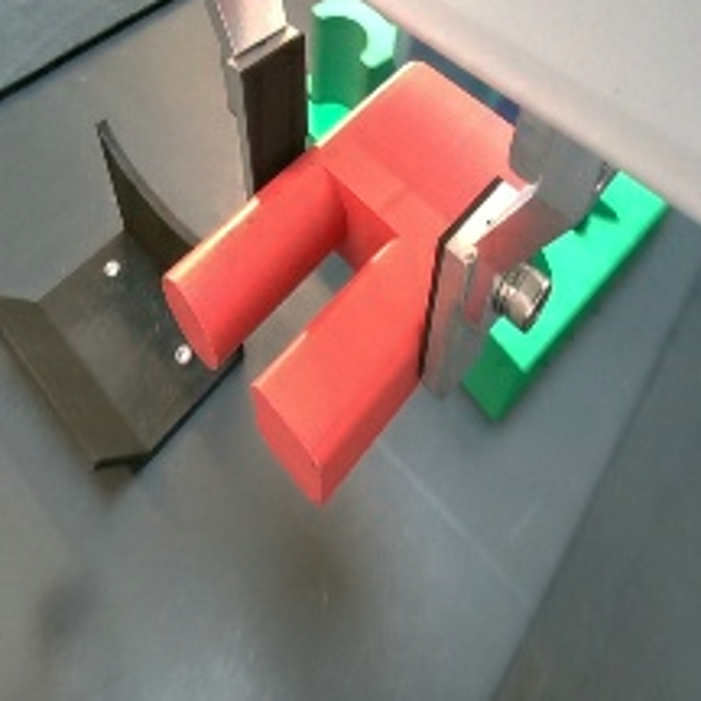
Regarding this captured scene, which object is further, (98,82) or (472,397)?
(98,82)

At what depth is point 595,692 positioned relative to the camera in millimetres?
229

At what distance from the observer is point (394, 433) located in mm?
320

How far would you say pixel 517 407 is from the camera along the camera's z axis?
0.337 meters

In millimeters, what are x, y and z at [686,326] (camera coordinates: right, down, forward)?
(242, -13, 371)

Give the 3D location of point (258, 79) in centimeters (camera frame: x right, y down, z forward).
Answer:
(-2.6, -5.8, 14.5)

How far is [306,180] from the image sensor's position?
15.5 cm

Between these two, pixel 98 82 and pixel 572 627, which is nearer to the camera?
pixel 572 627

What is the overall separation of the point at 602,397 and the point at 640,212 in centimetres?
10.1

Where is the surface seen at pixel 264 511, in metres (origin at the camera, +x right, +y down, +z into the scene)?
(-0.050, 0.070, 0.289)

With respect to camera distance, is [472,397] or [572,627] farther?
[472,397]

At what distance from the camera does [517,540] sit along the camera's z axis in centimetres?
29.8

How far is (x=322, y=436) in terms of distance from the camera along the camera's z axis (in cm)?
12.0

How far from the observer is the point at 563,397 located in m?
0.344

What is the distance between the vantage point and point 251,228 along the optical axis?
14.6cm

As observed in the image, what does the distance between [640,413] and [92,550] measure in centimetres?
34.1

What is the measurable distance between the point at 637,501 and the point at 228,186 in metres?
0.323

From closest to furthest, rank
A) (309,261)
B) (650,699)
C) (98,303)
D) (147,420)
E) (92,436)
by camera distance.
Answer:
(309,261)
(650,699)
(92,436)
(147,420)
(98,303)

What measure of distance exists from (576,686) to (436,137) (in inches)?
7.86

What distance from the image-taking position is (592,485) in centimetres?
31.9

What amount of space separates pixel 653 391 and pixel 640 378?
0.059ft

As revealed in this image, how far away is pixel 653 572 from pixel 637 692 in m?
0.052

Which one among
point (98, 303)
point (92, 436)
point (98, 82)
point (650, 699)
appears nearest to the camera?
point (650, 699)
